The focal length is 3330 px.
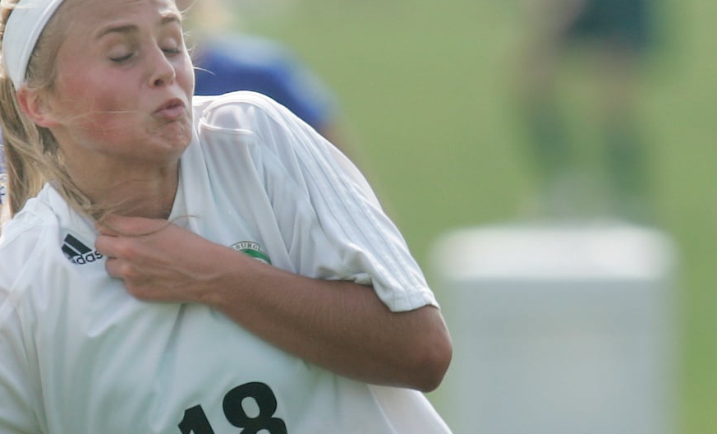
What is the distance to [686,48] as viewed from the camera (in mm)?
39275

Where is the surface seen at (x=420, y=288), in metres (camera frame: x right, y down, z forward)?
(0.10, 0.12, 5.60)

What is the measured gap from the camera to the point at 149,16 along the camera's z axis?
547cm

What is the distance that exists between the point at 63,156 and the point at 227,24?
16.1ft

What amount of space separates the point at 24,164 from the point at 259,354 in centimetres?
62

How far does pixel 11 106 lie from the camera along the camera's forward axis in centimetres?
572

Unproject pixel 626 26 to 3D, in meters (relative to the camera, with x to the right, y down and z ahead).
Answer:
(1.90, -1.35, 23.61)

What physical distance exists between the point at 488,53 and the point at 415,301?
3396 cm

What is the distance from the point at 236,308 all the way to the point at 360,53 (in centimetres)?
3314

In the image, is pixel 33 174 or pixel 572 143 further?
pixel 572 143

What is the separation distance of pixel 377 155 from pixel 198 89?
1920 centimetres

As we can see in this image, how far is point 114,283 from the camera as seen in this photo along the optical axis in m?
5.53

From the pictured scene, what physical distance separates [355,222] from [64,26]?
597mm

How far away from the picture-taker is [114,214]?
5604mm

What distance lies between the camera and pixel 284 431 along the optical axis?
5.53 m

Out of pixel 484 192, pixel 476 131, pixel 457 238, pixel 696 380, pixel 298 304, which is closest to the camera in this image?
pixel 298 304

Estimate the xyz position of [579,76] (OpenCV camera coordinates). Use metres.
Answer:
(1.63, -1.03, 24.62)

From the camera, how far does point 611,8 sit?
76.9 ft

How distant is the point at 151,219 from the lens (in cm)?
557

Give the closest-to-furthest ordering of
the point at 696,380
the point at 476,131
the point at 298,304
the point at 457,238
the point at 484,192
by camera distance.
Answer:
the point at 298,304 → the point at 457,238 → the point at 696,380 → the point at 484,192 → the point at 476,131

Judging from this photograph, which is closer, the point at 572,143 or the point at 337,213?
the point at 337,213

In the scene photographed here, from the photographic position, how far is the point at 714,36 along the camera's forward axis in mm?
41278

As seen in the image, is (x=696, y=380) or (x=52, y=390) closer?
(x=52, y=390)
